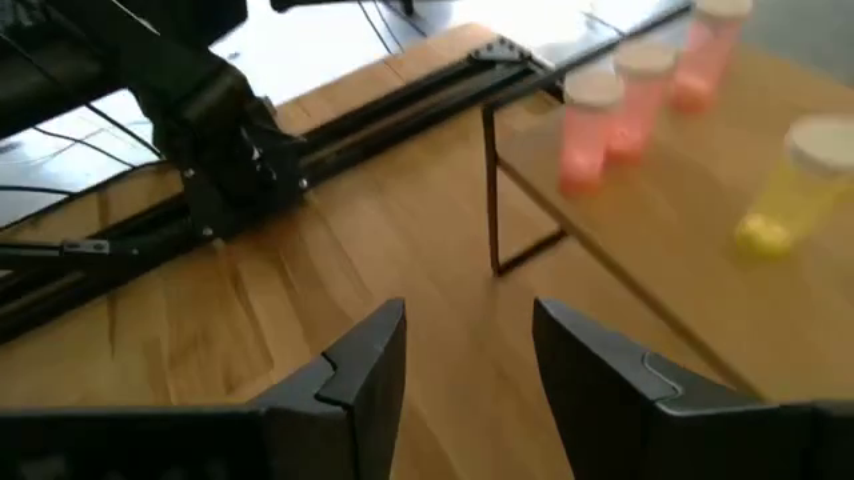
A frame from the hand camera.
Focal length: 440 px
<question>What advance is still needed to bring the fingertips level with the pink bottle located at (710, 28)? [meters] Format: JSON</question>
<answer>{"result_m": 0.158}</answer>
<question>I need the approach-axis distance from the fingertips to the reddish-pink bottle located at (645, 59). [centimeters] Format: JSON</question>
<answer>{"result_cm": 12.6}</answer>
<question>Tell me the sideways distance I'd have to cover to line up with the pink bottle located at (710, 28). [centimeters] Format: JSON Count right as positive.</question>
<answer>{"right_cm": 13.5}</answer>
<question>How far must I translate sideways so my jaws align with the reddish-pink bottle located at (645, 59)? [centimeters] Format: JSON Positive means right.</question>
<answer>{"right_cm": 8.8}</answer>
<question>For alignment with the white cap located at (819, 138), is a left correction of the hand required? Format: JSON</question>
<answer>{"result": false}</answer>
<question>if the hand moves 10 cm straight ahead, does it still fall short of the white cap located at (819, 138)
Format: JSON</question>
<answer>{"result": false}</answer>
